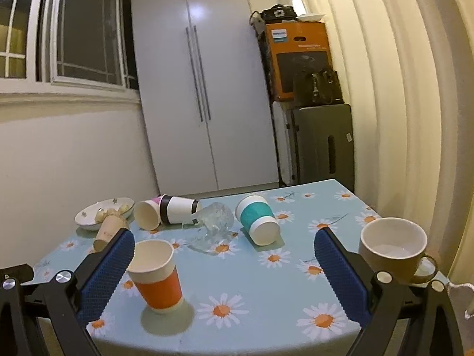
(1) Consider two claims. First: the teal-banded cup at 254,214 is farther from the lens than the orange-sleeved paper cup at 155,291. Second: the orange-sleeved paper cup at 155,291 is farther from the lens than the teal-banded cup at 254,214. Which one is wrong, the second claim or the first claim?
Solution: the second claim
(2) Between the claim that the orange-sleeved paper cup at 155,291 is further left than the tan mug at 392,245 and the claim that the tan mug is further left than the orange-sleeved paper cup at 155,291, which is mistaken, the second claim or the first claim?
Solution: the second claim
(3) If the camera had to face the tan mug squarely, which way would it rotate, right or left?
Solution: right
(4) Reading the scene right to left like a line of text, which comes first, the teal-banded cup at 254,214 or the orange-sleeved paper cup at 155,291?
Solution: the teal-banded cup
(5) Does the orange-sleeved paper cup at 155,291 fall short of being as far from the camera as the teal-banded cup at 254,214?
Solution: yes
